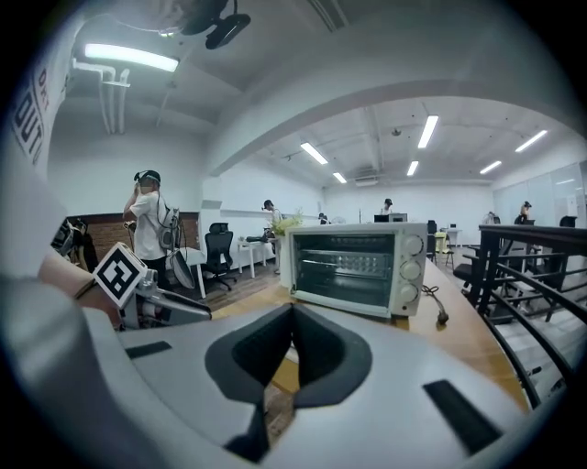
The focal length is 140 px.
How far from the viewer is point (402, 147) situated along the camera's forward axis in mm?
3168

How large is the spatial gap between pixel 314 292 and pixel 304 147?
325.1cm

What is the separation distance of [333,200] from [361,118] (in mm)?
3579

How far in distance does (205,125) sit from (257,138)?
5.521 ft

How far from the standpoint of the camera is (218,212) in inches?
103.17

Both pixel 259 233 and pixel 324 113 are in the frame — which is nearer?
pixel 324 113

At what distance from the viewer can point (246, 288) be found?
2243 mm

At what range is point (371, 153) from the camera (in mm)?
3731

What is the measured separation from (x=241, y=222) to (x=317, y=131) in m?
2.869

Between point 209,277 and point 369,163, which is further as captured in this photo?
point 369,163

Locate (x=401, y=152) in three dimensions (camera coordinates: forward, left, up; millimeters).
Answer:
(3418, -3403, 2691)

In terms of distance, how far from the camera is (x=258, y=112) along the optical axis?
1.399m

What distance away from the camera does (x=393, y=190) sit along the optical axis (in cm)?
461.0

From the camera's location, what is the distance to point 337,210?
567.4 cm

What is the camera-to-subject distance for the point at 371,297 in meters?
0.365

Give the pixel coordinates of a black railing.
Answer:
[483,270]

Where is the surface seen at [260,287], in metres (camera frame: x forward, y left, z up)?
(2.301, 0.633, -0.913)

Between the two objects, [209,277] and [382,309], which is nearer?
[382,309]
